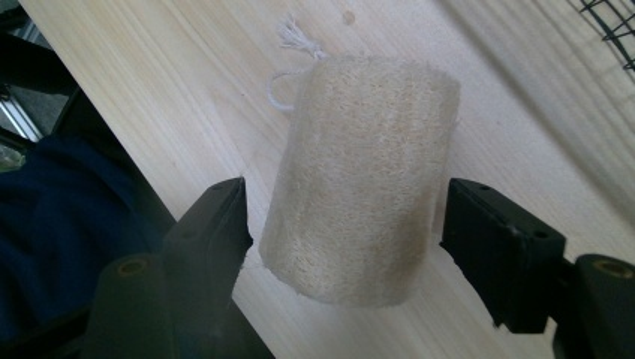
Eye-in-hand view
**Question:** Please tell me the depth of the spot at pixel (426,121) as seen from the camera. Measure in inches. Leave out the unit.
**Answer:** 4.0

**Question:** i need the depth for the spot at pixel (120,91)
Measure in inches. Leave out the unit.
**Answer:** 7.9

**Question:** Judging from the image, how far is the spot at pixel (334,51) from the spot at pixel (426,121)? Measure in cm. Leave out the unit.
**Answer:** 7.5

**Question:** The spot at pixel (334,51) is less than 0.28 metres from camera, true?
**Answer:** Yes

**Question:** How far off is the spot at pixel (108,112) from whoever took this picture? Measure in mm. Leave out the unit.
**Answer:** 205

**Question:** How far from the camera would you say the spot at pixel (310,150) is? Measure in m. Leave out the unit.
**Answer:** 0.105

